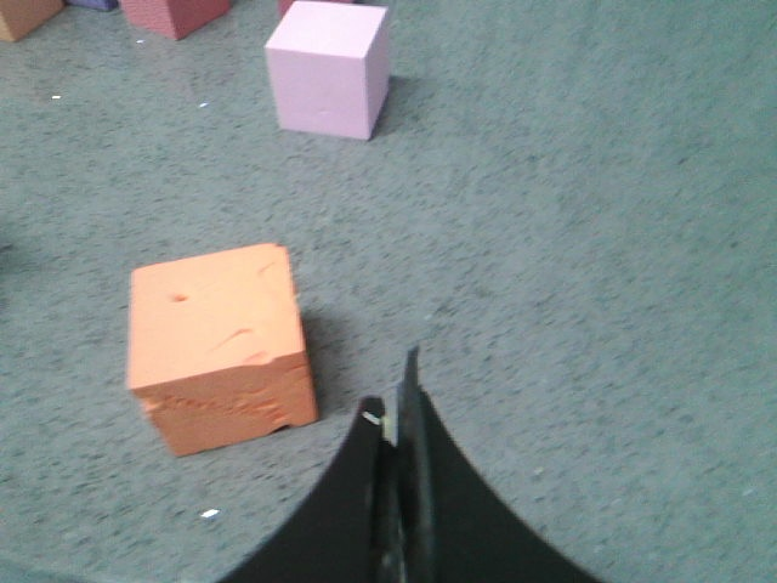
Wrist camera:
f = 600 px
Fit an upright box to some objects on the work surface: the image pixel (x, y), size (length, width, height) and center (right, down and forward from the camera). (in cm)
- orange cube: [217, 357]; [6.4, 6.0, 6.0]; [-6.9, 2.7, 26.0] cm

